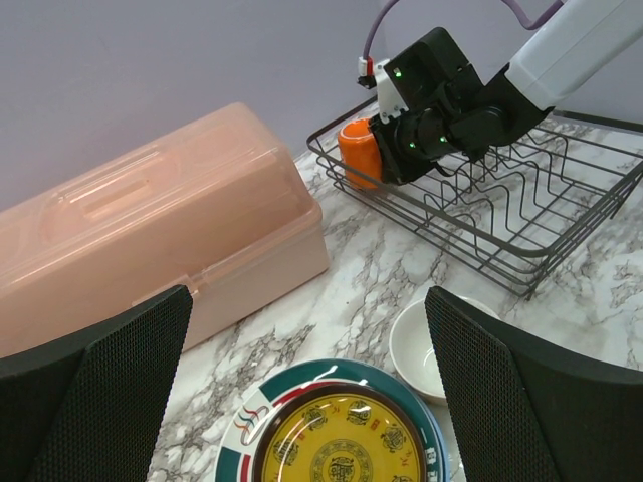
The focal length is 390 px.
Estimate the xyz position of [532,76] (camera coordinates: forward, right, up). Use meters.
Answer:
(0.322, 0.173, 0.140)

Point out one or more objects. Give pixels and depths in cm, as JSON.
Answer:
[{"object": "teal-patterned plate", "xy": [237, 448], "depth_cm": 36.6}, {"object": "yellow red-rimmed plate", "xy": [347, 451], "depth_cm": 35.6}]

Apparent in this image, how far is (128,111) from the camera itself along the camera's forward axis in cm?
59.0

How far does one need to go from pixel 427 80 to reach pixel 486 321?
359 mm

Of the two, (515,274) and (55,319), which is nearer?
(55,319)

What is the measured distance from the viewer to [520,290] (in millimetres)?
471

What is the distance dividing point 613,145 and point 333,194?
0.45m

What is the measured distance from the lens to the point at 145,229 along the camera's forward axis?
1.369 feet

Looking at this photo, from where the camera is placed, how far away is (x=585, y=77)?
11.98 inches

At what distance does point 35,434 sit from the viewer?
0.07m

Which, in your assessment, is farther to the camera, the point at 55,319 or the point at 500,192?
the point at 500,192

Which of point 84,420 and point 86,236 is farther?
point 86,236

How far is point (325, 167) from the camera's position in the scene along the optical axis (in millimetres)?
749

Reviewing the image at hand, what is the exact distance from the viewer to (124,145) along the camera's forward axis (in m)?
0.60

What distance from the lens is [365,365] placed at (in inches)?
15.85

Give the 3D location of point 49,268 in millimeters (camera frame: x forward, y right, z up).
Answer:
(399, -281, -23)

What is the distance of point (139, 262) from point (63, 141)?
26.5cm

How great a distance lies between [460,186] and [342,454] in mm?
445
